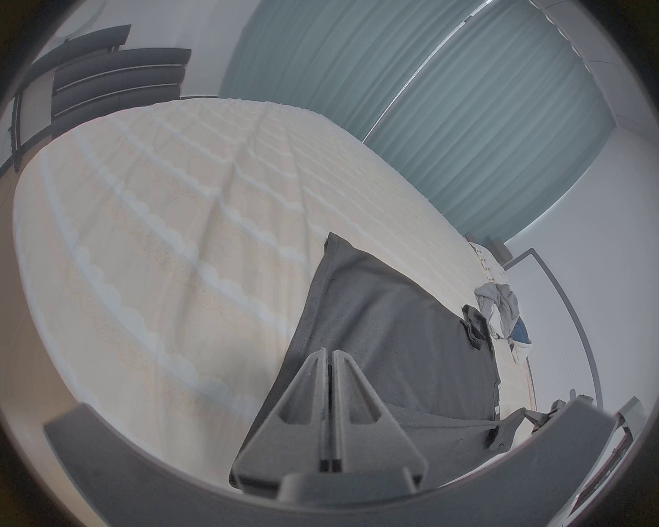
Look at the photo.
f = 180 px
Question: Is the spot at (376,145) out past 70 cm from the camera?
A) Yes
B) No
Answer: A) Yes

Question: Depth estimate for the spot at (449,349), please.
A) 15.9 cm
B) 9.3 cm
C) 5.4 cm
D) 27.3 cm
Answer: D) 27.3 cm

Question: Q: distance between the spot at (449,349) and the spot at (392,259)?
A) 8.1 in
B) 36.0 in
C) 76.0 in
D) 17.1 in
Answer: A) 8.1 in

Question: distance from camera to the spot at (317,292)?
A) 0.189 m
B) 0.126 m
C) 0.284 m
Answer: A) 0.189 m

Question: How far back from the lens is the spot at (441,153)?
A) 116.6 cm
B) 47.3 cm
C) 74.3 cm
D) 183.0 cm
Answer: A) 116.6 cm

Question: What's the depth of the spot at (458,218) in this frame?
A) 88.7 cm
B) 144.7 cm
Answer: B) 144.7 cm

